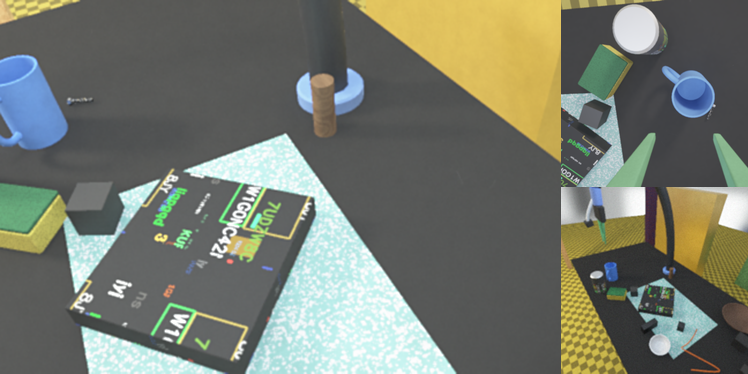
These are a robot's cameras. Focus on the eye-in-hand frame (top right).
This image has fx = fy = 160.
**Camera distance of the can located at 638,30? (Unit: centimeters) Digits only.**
23.0

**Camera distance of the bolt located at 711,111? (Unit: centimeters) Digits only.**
35.1

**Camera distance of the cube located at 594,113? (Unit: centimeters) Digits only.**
36.4

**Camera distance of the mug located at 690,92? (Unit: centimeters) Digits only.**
35.3

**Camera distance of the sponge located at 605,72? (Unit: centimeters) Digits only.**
34.2

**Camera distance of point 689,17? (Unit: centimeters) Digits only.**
32.3

